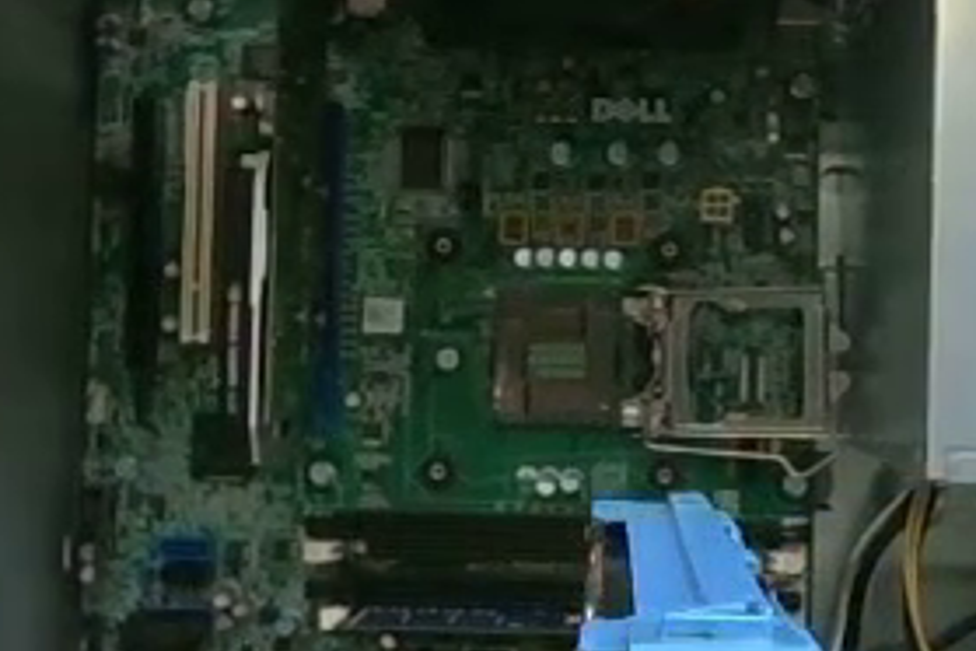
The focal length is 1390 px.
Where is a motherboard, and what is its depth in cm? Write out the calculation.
Position in the image: (428, 295)
Opposite edges: (92, 337), (830, 362)
Span in the image = √((830 - 92)² + (362 - 337)²) = 738 px
Physical span ≈ 24.4 cm
Distance from the camera = focal length × physical span / span in the image = 1390 × 24.4 / 738 = 46.0 cm
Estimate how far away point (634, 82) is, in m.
0.46
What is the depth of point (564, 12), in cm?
37.7
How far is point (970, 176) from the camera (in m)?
0.32
